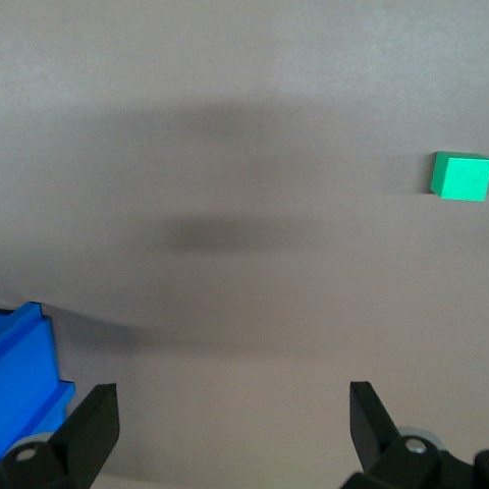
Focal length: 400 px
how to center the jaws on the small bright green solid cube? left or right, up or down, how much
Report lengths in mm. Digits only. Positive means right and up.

179, 100

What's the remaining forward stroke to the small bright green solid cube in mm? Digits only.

170

